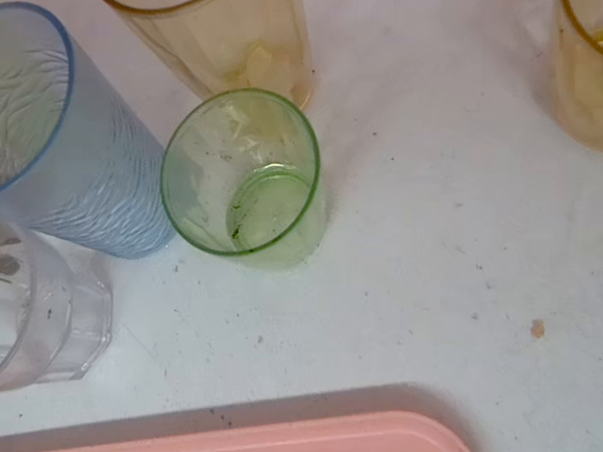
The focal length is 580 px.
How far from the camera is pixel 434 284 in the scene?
302mm

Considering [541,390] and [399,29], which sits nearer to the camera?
[541,390]

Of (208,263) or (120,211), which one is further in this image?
(208,263)

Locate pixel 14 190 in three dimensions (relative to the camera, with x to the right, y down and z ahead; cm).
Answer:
(-10.8, -1.2, 20.3)

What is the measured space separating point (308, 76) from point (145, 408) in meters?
0.194

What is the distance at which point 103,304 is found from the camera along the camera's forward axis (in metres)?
0.324

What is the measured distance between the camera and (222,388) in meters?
0.309

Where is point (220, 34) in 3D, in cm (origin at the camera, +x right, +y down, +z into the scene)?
(-3.3, -7.1, 22.3)

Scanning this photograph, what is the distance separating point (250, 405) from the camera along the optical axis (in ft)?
0.998

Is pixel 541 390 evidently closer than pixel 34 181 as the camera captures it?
No

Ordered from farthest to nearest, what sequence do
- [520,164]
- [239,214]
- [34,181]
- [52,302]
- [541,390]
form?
1. [239,214]
2. [520,164]
3. [541,390]
4. [52,302]
5. [34,181]

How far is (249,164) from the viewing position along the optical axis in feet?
1.061

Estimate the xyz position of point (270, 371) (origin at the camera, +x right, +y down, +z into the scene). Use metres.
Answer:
(-0.019, 0.070, 0.306)

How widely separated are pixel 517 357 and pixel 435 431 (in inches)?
1.95

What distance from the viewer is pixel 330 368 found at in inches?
11.86

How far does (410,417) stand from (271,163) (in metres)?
0.141

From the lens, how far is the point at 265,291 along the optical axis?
317 mm

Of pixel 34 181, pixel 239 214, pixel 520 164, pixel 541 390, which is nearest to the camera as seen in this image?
pixel 34 181

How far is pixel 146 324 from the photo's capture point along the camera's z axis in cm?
32.7

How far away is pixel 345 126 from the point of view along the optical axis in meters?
0.332

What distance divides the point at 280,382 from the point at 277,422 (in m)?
0.018

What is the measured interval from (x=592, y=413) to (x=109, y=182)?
230mm

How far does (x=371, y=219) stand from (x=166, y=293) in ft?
0.398
